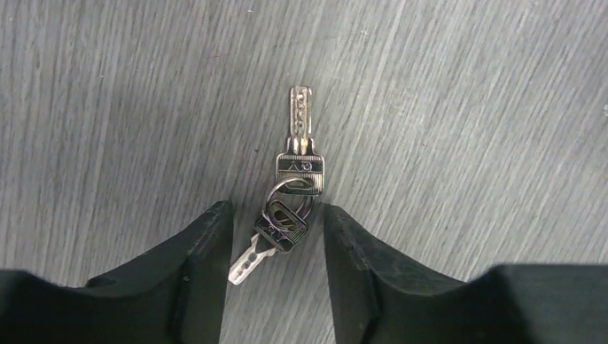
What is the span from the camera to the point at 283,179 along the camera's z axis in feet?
0.49

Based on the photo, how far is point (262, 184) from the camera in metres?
0.15

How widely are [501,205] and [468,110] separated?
0.142 ft

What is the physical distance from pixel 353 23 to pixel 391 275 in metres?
0.09

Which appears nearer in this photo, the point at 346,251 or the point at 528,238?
the point at 346,251

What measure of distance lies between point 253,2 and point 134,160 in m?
0.07

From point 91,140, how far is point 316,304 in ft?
0.37

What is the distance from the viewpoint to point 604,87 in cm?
14.9

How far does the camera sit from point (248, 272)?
15.9 centimetres

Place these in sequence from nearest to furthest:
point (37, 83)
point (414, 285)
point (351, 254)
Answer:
point (414, 285)
point (351, 254)
point (37, 83)

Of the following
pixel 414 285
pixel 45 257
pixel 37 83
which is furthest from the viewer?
pixel 45 257

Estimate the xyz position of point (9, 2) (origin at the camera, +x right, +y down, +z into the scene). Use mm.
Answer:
(-100, -58, 122)

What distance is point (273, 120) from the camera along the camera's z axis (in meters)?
0.14

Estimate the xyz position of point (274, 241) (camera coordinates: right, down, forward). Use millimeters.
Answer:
(-12, 28, 154)

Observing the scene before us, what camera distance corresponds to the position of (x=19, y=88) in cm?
13.0

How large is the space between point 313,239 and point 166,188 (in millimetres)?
62

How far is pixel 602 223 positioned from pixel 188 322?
174 mm

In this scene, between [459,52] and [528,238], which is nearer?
[459,52]

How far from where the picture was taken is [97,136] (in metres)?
0.14

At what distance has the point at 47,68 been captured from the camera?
0.425 feet

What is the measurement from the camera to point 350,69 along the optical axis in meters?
0.14

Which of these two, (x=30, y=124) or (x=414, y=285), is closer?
(x=414, y=285)

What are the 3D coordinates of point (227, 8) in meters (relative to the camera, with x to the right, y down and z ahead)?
(-0.027, -0.056, 0.129)
